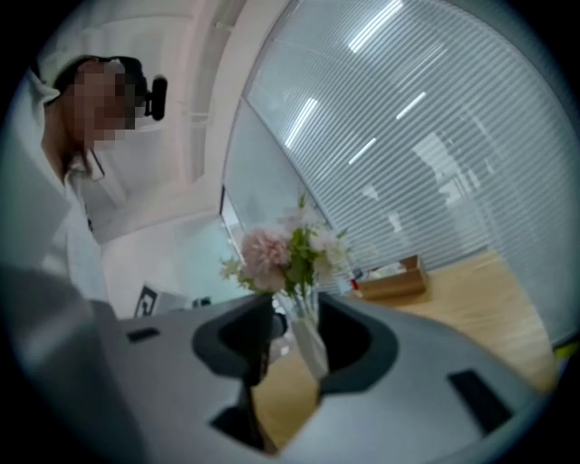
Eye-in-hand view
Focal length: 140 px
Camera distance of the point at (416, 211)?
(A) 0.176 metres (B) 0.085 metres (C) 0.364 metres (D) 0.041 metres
C
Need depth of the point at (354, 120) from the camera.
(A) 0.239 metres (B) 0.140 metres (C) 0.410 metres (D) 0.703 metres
C
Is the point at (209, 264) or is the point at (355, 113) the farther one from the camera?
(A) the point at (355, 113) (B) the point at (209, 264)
B
